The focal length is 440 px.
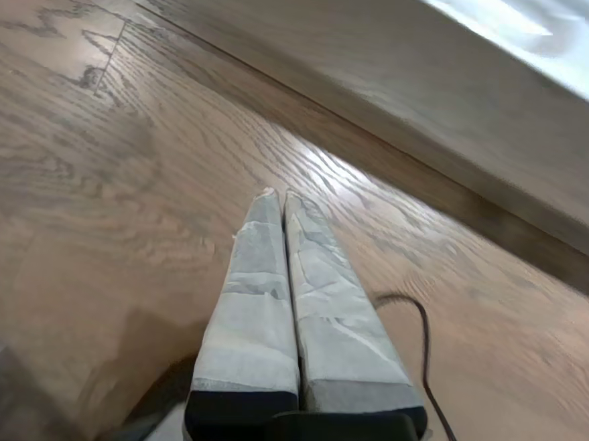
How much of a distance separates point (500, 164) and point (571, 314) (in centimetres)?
33.7

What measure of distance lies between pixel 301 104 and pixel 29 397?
0.78m

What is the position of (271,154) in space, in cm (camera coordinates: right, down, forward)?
(-4.1, -11.3, 75.0)

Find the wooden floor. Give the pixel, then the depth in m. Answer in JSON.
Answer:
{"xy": [15, 149], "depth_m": 0.702}

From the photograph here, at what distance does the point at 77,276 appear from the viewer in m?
0.76

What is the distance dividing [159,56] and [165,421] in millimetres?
563

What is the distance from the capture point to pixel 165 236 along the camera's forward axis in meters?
0.76

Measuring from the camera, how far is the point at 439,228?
814mm

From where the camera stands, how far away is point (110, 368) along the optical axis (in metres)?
0.81

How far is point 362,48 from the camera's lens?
2.379ft

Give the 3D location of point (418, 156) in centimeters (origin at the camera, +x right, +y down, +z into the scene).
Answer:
(21.1, -10.9, 77.8)

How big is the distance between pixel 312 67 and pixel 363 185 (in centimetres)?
21.7

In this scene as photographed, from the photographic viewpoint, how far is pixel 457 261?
83.2 centimetres

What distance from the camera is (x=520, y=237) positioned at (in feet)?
2.73

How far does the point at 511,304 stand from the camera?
2.826ft
